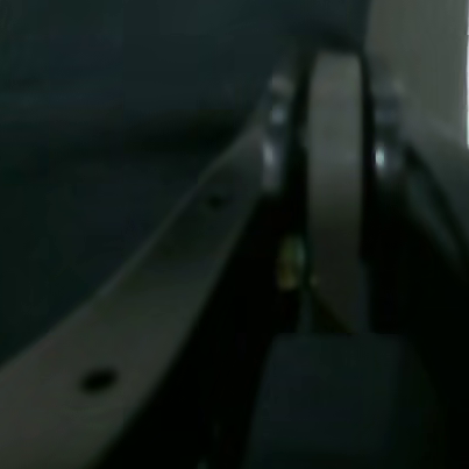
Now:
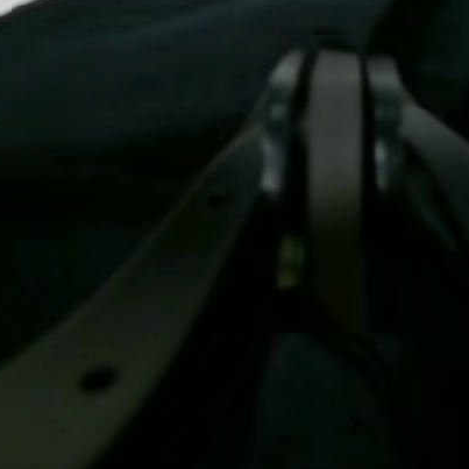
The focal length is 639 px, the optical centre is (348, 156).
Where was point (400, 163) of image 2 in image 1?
on the gripper
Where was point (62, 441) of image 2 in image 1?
on the gripper
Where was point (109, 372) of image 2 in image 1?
on the gripper
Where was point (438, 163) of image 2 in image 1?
on the gripper
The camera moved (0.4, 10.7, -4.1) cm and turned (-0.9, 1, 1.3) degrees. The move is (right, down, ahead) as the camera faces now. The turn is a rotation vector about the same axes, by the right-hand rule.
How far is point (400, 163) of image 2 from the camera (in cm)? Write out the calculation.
Same point in image 1: it moves with the camera, so can't triangulate
Depth ≈ 9.7 cm
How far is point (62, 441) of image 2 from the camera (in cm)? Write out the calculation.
Same point in image 1: it moves with the camera, so can't triangulate
Depth ≈ 5.1 cm
